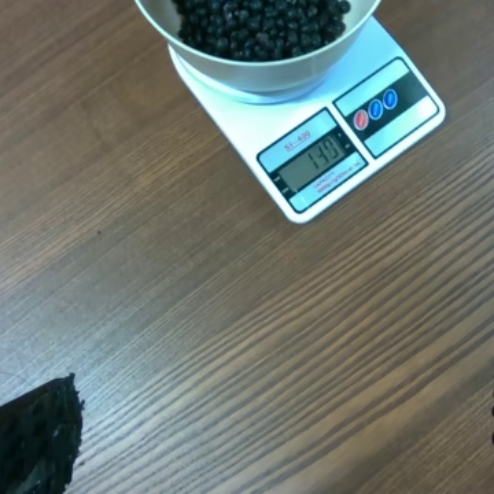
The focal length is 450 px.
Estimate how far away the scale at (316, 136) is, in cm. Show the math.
Real size ~ 15.0 cm
Edges: (232, 143), (383, 28)
Apparent size = sqrt((383 - 232)**2 + (143 - 28)**2) = 190 px
Depth = focal length * real size / apparent size = 450 * 15.0 / 190 = 35.5 cm
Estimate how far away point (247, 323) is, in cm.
33.3
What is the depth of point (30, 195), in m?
0.348
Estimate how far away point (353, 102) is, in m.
0.339
